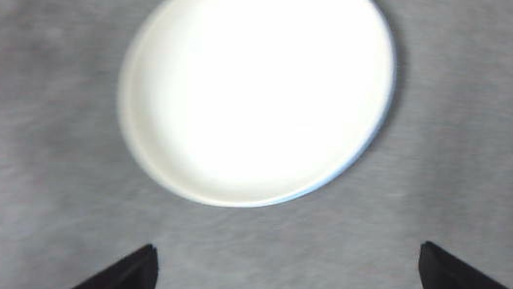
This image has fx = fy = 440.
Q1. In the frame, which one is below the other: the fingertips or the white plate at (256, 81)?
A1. the fingertips

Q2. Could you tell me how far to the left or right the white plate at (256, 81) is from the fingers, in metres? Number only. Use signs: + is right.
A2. -0.03

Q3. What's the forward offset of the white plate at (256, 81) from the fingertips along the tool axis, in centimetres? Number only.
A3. 25

